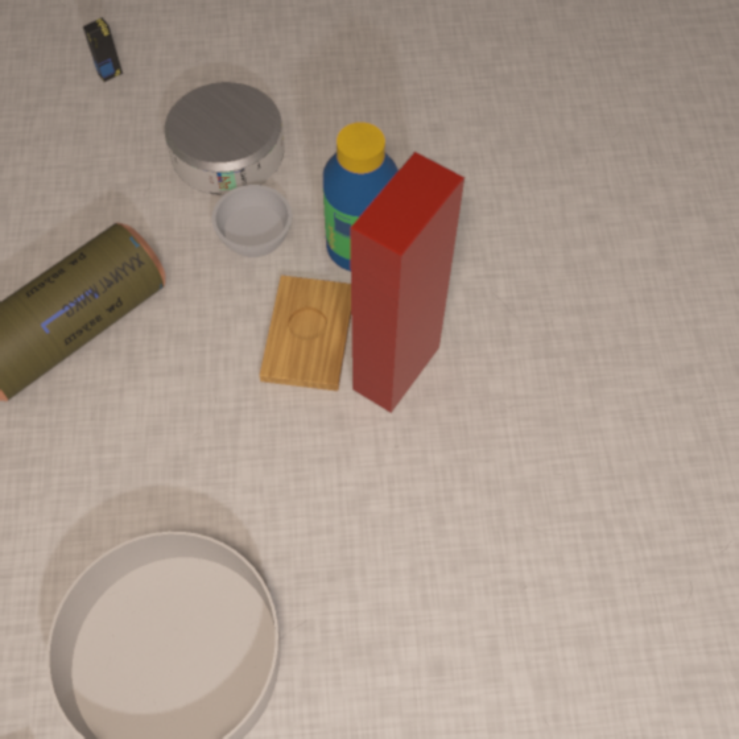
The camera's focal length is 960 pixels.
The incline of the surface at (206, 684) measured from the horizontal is 0°.
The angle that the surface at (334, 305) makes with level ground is 0°.
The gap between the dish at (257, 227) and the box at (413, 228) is 103 mm.
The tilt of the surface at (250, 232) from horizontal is 0°.
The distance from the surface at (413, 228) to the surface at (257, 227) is 241 mm.
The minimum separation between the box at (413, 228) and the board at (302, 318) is 9 mm.
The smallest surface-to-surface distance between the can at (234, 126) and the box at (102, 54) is 77 mm.
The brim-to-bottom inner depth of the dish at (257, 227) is 15 mm.
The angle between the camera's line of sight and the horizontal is 62°.
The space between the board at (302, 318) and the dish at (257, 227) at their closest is 21 mm.
